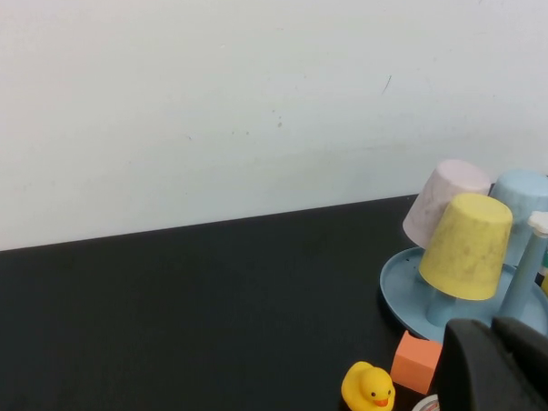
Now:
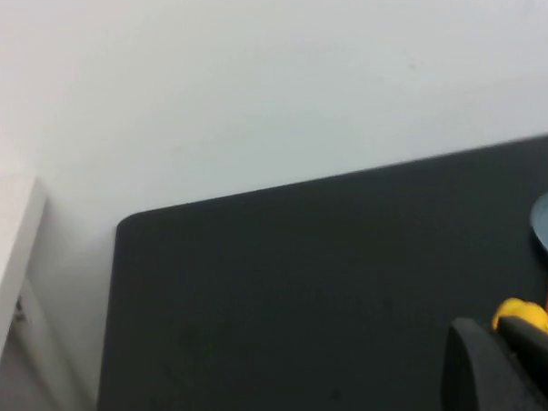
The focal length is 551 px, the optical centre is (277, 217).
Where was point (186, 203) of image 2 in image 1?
[22, 248]
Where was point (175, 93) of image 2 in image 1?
[16, 127]
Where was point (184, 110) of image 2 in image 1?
[25, 146]
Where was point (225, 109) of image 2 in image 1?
[75, 149]
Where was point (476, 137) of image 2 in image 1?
[332, 195]
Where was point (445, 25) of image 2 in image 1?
[308, 86]
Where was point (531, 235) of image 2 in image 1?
[379, 296]
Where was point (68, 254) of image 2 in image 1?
out of view
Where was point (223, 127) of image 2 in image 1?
[71, 168]
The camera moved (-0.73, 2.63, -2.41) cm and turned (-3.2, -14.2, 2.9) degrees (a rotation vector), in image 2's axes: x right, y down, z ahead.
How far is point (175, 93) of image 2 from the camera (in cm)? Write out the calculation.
Same point in image 1: (16, 127)
Lens distortion: small
With the camera's turn undone = (16, 127) rotated by (3.2, 14.2, -2.9) degrees = (162, 113)
Disparity in y = 113 - 93 = 20 px
Pixels from centre = 113 - 217 = -104 px
Depth = (focal length × move down - pixels from centre × move ahead) / disparity = (551 × 2.63 - (-104) × (-2.41)) / 20 = (1449.13 - 250.64) / 20 = 1198.49 / 20 = 59.9 cm
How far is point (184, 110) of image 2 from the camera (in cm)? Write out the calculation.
Same point in image 1: (25, 146)
Lens distortion: small
With the camera's turn undone = (25, 146) rotated by (3.2, 14.2, -2.9) degrees = (171, 130)
Disparity in y = 130 - 110 = 20 px
Pixels from centre = 130 - 217 = -87 px
Depth = (focal length × move down - pixels from centre × move ahead) / disparity = (551 × 2.63 - (-87) × (-2.41)) / 20 = (1449.13 - 209.67) / 20 = 1239.46 / 20 = 62.0 cm
